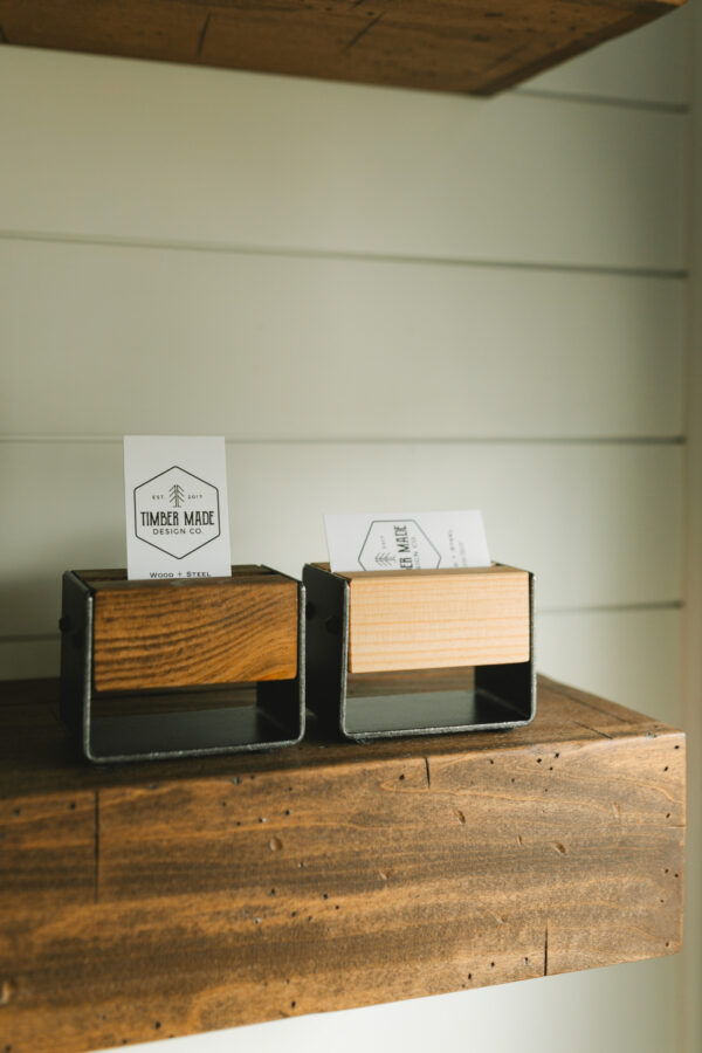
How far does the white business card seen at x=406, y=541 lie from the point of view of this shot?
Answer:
Approximately 78.2 cm.
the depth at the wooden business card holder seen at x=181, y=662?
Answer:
It's about 71.8 cm away.
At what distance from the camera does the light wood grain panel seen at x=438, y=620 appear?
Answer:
76.4 cm, roughly.
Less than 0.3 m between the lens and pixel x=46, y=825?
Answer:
no
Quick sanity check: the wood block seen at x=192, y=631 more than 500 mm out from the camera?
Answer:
yes
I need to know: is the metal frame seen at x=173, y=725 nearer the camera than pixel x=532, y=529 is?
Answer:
yes
